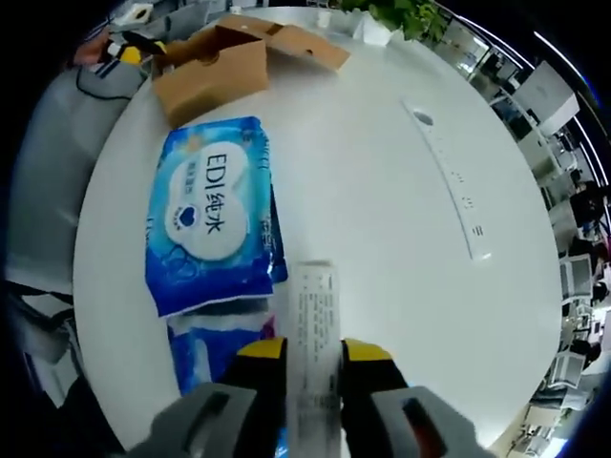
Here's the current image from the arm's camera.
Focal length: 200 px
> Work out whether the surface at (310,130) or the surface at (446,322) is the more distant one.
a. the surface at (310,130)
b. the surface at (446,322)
a
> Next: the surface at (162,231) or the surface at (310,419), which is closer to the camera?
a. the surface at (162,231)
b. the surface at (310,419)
b
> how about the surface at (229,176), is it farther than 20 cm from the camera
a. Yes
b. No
b
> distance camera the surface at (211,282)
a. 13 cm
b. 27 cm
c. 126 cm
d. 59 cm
a
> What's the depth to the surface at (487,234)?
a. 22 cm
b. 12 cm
a
